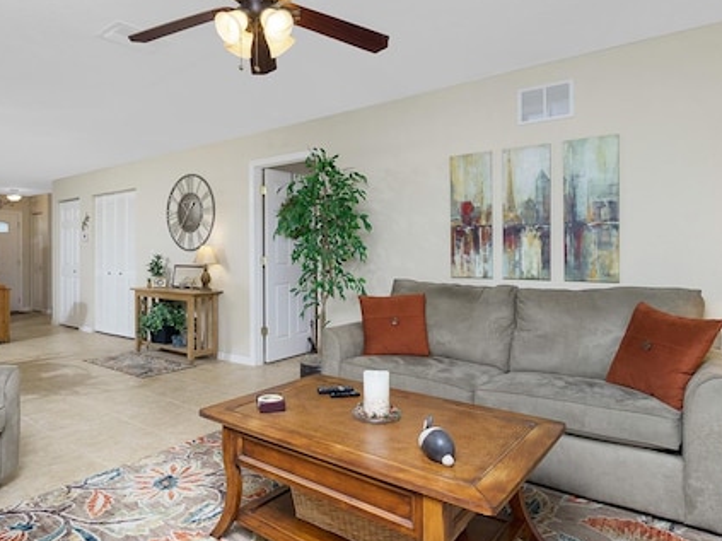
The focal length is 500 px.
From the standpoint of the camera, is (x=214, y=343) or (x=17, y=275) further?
(x=17, y=275)

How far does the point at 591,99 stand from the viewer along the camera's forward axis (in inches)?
132

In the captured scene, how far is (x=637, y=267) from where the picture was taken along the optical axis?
325 cm

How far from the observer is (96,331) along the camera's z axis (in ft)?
23.0

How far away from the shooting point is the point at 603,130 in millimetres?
3315

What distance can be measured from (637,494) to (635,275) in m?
1.36

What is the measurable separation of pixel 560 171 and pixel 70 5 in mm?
3049

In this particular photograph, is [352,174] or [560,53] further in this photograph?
[352,174]

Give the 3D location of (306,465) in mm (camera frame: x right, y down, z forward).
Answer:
(-204, 699, 1802)

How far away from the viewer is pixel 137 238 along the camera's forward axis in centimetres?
641

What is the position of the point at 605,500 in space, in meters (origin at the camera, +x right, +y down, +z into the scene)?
(1.12, 1.07, 2.51)

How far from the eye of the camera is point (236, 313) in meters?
5.32

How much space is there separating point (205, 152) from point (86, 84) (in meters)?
2.12

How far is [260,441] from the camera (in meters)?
1.94

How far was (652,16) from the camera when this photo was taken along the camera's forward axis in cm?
285

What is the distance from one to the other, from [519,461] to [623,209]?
7.11 ft

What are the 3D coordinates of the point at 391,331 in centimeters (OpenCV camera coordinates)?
(19, 41, 343)

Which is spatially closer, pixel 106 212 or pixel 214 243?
pixel 214 243

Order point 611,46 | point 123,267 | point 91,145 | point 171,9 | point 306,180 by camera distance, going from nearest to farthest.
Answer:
point 171,9 < point 611,46 < point 306,180 < point 91,145 < point 123,267

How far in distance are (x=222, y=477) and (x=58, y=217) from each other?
275 inches

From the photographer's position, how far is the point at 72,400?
3788mm

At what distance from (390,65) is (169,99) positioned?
180 cm

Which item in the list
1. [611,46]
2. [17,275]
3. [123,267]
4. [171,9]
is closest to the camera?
[171,9]
